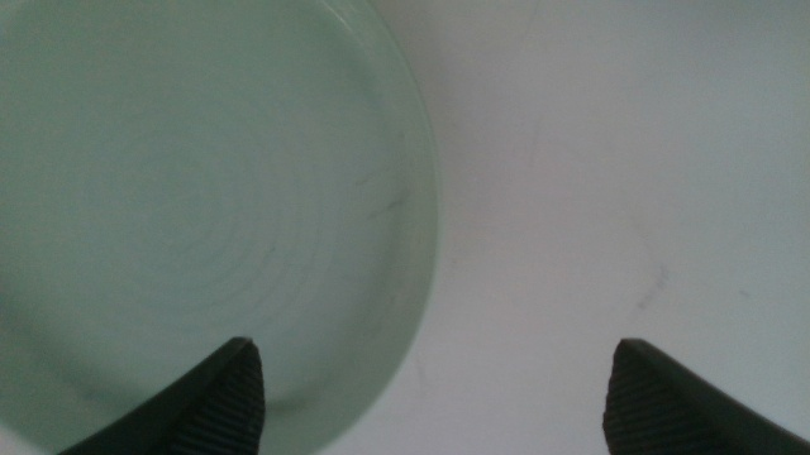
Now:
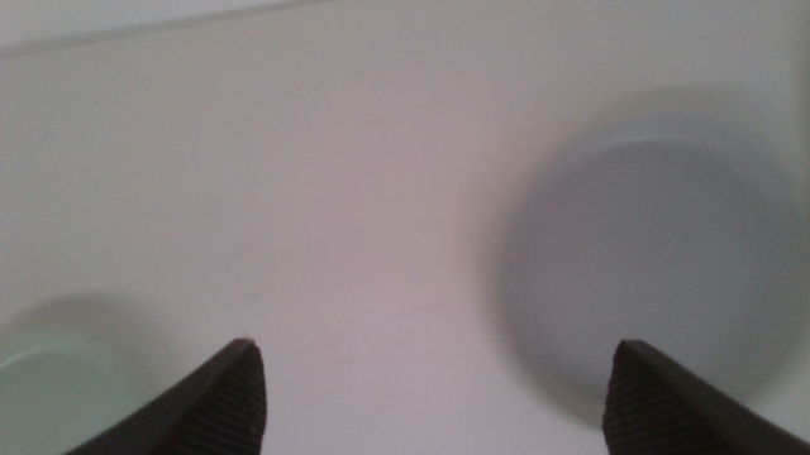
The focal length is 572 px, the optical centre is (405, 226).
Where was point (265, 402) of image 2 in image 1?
on the gripper
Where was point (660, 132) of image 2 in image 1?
out of view
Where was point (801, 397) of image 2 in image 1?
out of view
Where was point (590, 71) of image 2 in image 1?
out of view
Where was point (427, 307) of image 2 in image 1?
out of view
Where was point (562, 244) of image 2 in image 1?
out of view
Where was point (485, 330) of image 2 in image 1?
out of view
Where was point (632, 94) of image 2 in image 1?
out of view
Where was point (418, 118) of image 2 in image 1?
out of view
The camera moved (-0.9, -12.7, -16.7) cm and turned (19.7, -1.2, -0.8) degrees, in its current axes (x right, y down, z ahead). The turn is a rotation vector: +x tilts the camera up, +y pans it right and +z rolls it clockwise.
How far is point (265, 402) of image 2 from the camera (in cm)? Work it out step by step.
Same point in image 1: it moves with the camera, so can't triangulate
Depth ~ 12.1 cm
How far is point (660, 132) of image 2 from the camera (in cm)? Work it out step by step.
Same point in image 1: out of view, so can't triangulate
Depth ~ 35.9 cm
